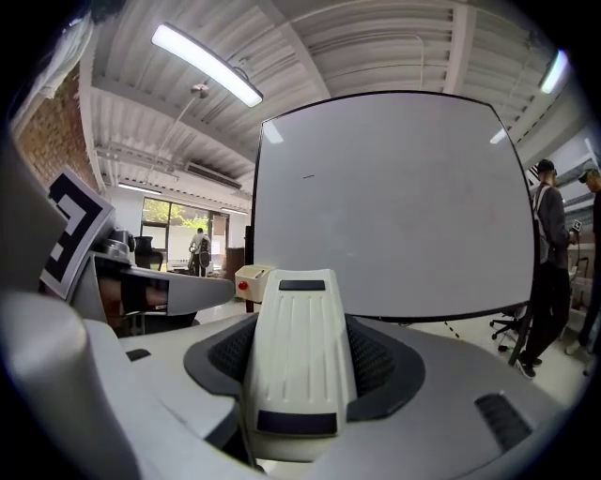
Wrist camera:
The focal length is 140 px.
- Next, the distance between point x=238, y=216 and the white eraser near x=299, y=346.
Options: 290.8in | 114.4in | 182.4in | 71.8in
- 182.4in
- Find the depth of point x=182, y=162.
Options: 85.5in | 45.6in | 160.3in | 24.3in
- 85.5in
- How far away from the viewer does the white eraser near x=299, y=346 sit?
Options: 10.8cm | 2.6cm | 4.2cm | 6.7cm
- 6.7cm
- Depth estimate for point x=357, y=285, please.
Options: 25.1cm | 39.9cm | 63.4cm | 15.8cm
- 39.9cm
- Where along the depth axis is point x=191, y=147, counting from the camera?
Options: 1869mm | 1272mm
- 1869mm
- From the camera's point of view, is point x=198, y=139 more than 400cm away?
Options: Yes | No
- No
